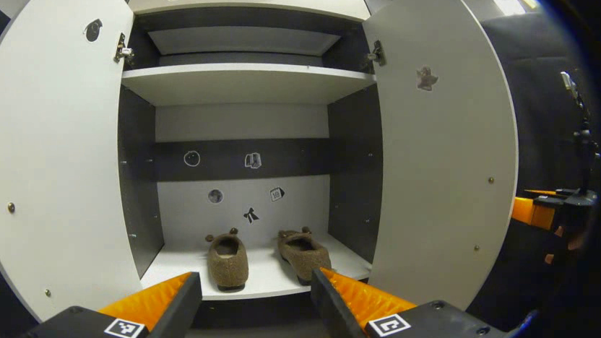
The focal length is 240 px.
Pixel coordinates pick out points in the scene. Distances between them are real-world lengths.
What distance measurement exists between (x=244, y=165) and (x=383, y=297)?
545mm

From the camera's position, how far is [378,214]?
446 mm

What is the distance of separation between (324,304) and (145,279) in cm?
41.9

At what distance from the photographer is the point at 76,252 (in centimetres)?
14.5

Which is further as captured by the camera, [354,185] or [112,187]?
[354,185]

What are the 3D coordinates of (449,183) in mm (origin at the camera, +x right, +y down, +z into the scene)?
(207, 23, 268)

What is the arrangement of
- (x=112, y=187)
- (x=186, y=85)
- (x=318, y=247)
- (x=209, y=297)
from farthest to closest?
1. (x=318, y=247)
2. (x=186, y=85)
3. (x=209, y=297)
4. (x=112, y=187)

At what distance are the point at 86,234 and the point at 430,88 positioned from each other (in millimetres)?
508

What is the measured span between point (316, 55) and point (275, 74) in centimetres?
35.0

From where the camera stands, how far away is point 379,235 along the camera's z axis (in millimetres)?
417

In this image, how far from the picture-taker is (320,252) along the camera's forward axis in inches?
15.36

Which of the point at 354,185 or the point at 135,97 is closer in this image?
the point at 135,97

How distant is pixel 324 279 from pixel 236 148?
51.7cm

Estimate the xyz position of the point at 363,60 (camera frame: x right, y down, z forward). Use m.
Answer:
(0.148, -0.260, 0.436)

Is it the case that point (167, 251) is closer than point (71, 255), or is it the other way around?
point (71, 255)

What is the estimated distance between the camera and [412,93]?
322 mm

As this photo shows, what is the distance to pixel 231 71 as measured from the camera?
1.133 ft

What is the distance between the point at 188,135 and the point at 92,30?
0.419 metres

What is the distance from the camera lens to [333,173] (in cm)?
65.3

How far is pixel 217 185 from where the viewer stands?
1.919 feet

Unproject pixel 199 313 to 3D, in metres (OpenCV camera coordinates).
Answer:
(-0.239, 0.438, 0.449)

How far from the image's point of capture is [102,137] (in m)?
0.228

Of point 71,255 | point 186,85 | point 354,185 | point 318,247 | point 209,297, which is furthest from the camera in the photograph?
point 354,185
